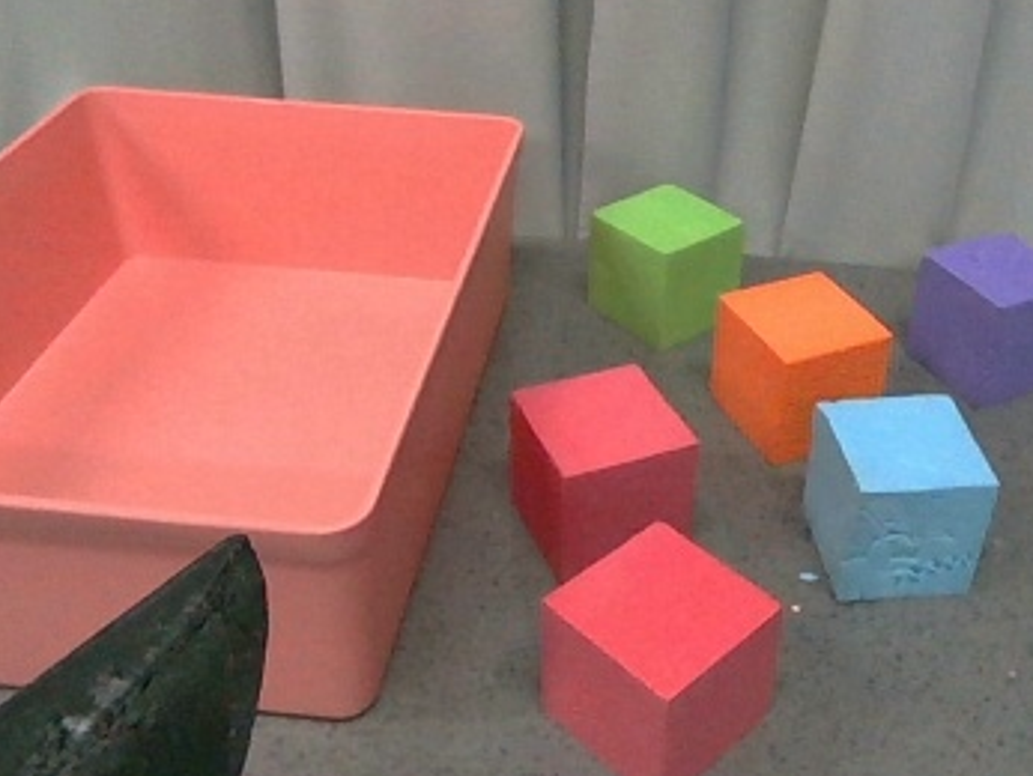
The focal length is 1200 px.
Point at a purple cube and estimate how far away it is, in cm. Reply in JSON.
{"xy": [992, 314], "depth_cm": 58.4}
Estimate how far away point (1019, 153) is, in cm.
68.2
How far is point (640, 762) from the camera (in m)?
0.396
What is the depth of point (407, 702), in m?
0.434
